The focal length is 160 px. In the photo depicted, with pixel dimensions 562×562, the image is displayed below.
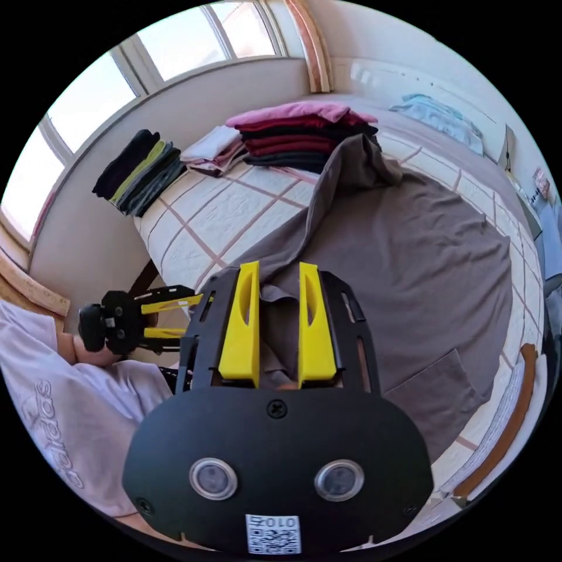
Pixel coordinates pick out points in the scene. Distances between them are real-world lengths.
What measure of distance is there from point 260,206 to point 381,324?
35.1 centimetres

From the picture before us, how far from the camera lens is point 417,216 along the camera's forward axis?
0.27 m

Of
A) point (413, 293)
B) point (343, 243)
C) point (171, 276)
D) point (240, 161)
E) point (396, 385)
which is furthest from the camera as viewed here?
point (240, 161)

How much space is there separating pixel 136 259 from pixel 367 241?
1571 millimetres

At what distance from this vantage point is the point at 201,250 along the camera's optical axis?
35.6 centimetres

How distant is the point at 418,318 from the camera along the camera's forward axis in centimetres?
19.9

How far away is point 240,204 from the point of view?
38.8 cm

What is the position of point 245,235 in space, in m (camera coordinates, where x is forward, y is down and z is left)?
(0.339, -0.107, 0.075)

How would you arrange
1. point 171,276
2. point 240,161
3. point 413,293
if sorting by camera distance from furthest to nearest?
point 240,161, point 171,276, point 413,293

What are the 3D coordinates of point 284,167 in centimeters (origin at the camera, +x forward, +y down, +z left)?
(39.8, -33.5, -1.1)

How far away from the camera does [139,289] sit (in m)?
1.21

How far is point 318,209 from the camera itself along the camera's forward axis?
0.28m

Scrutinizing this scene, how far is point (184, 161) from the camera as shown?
542 millimetres

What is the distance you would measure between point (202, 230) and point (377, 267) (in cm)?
40.1

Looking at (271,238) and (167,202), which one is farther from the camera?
(167,202)

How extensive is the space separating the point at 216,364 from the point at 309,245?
0.860ft

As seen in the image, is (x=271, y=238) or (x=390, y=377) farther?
(x=271, y=238)

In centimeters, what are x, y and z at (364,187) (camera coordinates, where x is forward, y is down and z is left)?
(30.8, -22.6, -19.3)

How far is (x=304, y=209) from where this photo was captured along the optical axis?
319 mm

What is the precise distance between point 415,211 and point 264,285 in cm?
37.0

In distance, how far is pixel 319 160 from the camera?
11.84 inches

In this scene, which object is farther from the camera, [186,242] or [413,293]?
[186,242]

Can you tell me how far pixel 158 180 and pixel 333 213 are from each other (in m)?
0.82
